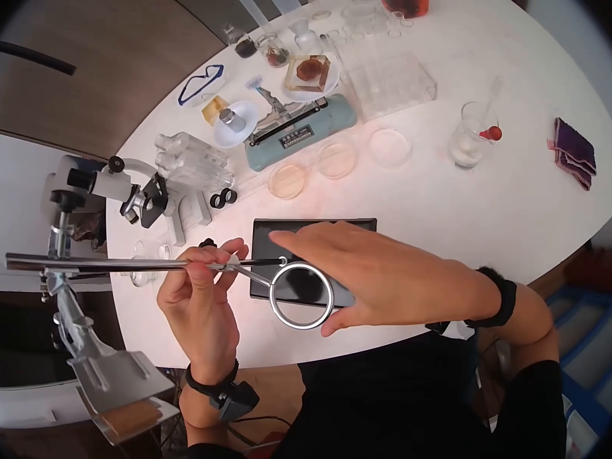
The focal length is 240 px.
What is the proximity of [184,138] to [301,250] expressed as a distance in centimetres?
28.6

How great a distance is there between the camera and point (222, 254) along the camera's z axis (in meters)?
0.19

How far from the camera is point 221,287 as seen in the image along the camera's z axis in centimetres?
24.5

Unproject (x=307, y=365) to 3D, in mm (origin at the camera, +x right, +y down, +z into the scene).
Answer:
(6, 335, 511)

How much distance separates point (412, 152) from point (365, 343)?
0.29 m

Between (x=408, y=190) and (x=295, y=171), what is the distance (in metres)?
0.17

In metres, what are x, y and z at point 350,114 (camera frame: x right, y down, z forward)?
(0.070, -0.181, 0.333)

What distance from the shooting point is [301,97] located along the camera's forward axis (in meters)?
0.27

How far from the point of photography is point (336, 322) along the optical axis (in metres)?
0.20

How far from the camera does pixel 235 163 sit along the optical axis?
41.7 centimetres

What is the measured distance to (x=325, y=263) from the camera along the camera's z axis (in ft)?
0.57

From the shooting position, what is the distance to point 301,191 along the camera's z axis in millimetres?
361

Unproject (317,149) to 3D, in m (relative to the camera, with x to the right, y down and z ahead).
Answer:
(0.018, -0.128, 0.359)

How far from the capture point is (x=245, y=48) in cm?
43.7

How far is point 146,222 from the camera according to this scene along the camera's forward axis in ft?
1.18
